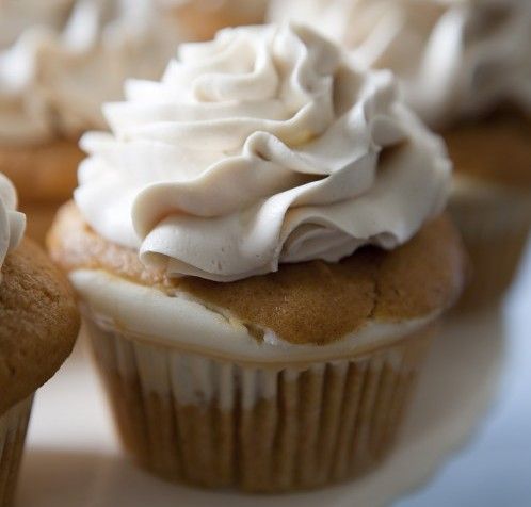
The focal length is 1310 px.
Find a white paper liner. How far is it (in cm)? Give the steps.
Pixel: (256, 412)
Edges: (112, 406), (400, 419)
Size in the image = sqrt((400 - 112)^2 + (419 - 406)^2) = 288 px
Actual size: about 5.5 cm
Depth = focal length * actual size / size in the image = 1310 * 5.5 / 288 = 25.0 cm
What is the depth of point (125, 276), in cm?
23.5
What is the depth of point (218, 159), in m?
0.24
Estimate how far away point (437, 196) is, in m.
0.25
